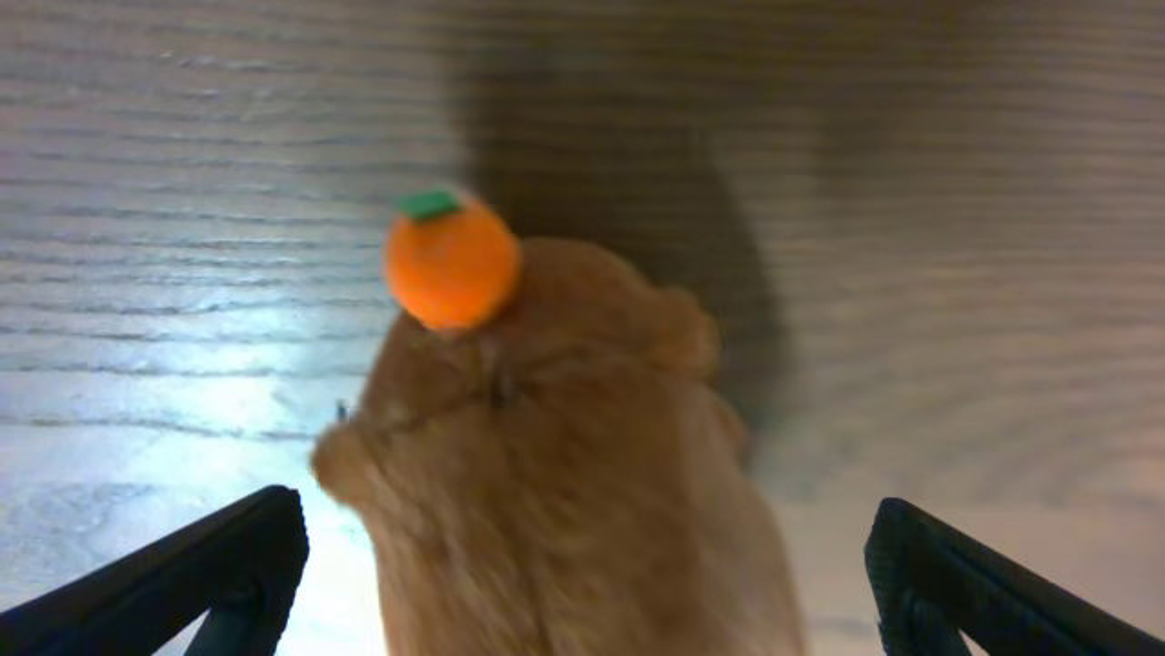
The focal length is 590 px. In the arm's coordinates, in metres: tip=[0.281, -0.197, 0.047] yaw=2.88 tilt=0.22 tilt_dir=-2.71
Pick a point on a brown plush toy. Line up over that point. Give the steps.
Brown plush toy: pixel (528, 461)
Going straight down, the gripper lands at: (575, 542)
Error right in the picture ≈ -0.007 m
Error up in the picture ≈ 0.016 m
Picture right, in the arm's axes = (cos(yaw), sin(yaw)) = (cos(2.88), sin(2.88)) = (-0.966, 0.259)
Picture up, in the arm's axes = (-sin(yaw), cos(yaw)) = (-0.259, -0.966)
Move = error right × picture right + error up × picture up = -0.007 × (-0.966, 0.259) + 0.016 × (-0.259, -0.966) = (0.003, -0.017) m
Target = tip + move = (0.281, -0.197) + (0.003, -0.017) = (0.284, -0.214) m
Distance to move = √(0.003² + (-0.017)²) = 0.017 m
Lined up already (within 0.02 m)? 0.017 < 0.02, so yes
